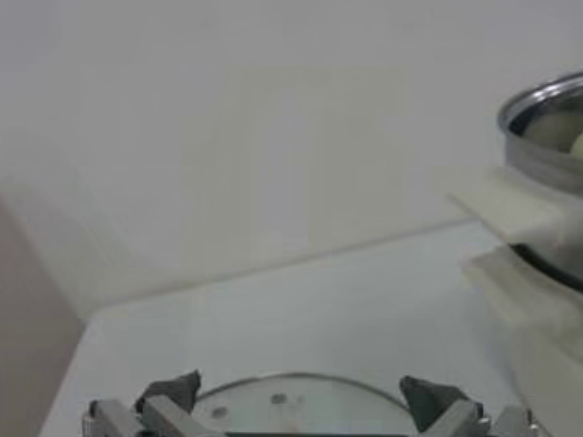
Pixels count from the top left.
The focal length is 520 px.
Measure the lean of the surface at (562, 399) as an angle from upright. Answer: About 0°.
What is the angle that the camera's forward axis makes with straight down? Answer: About 66°.
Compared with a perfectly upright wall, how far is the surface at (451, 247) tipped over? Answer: About 90°.
